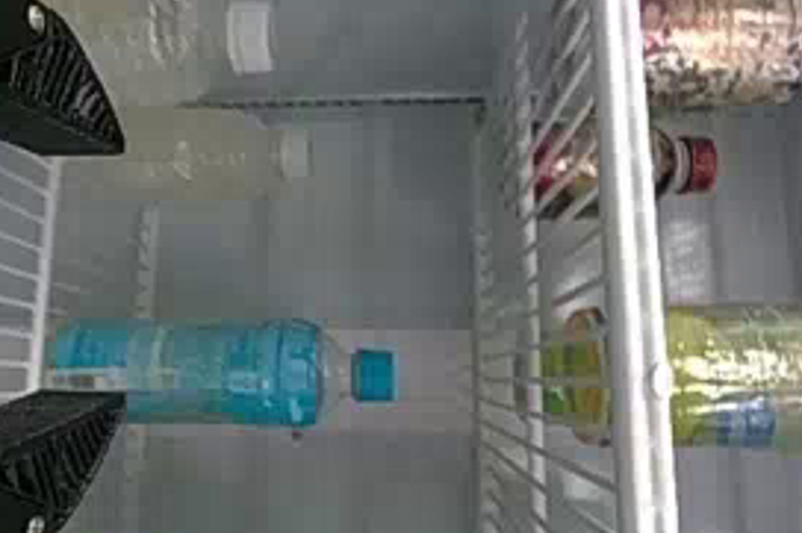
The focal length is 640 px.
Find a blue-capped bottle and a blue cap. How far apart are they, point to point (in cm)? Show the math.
Blue-capped bottle: at (219, 372), depth ≈ 35.9 cm
Blue cap: at (372, 360), depth ≈ 37.2 cm
Difference in the image plane ≈ 8.7 cm
Depth difference = 37.2 - 35.9 = 1.3 cm
Total distance = √(difference in the image plane² + depth difference²) = √(8.7² + 1.3²) = 8.8 cm
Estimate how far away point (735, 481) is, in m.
0.50
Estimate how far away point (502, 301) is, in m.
0.47
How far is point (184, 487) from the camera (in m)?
0.53
